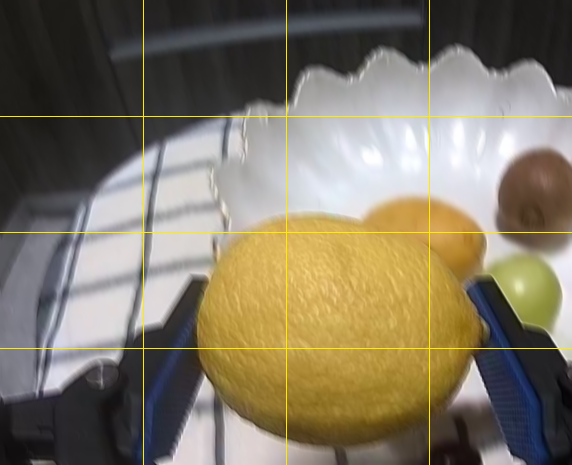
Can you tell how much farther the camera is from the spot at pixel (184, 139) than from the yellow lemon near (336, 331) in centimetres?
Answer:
Around 33.6 centimeters.
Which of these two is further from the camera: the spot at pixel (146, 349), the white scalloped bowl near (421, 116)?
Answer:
The white scalloped bowl near (421, 116).
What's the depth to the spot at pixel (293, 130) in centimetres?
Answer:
Around 31.9 centimeters.
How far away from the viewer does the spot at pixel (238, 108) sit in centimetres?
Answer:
Around 86.7 centimeters.
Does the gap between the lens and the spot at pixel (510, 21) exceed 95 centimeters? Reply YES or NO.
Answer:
NO.
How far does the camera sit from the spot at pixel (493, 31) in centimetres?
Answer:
Around 72.5 centimeters.
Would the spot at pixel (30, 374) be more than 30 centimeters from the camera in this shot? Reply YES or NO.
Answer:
YES.
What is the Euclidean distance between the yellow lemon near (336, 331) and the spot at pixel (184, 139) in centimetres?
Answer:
Around 36.6 centimeters.
